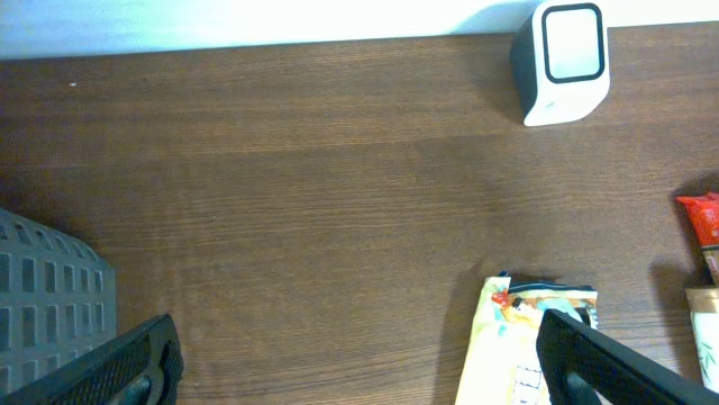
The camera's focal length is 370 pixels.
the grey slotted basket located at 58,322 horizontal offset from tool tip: left: 9.8 in
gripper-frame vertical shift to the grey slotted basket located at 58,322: down: 5.8 in
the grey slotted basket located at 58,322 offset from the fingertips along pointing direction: 6.0 in
